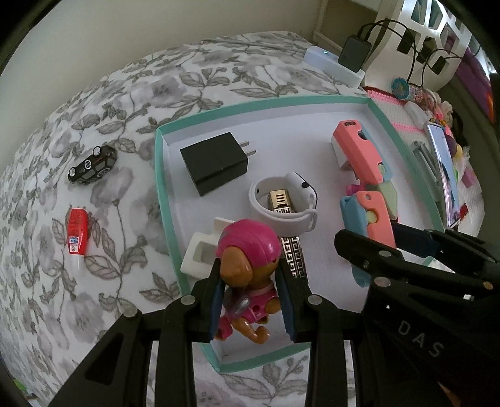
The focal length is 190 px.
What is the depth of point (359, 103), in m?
0.21
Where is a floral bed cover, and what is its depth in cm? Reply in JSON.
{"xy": [93, 282], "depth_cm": 14.9}
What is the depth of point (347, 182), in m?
0.19
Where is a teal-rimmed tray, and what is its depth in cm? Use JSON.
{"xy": [162, 175], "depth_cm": 16.3}
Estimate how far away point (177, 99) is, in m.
0.22
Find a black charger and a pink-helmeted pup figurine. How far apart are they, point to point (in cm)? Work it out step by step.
Black charger: at (215, 163), depth ≈ 15.7 cm
Pink-helmeted pup figurine: at (247, 265), depth ≈ 9.7 cm
Offset in the image plane ≈ 7.5 cm
Depth offset = 15.7 - 9.7 = 6.0 cm
Straight-line distance = sqrt(offset in the image plane^2 + depth offset^2) = sqrt(7.5^2 + 6.0^2) = 9.6 cm
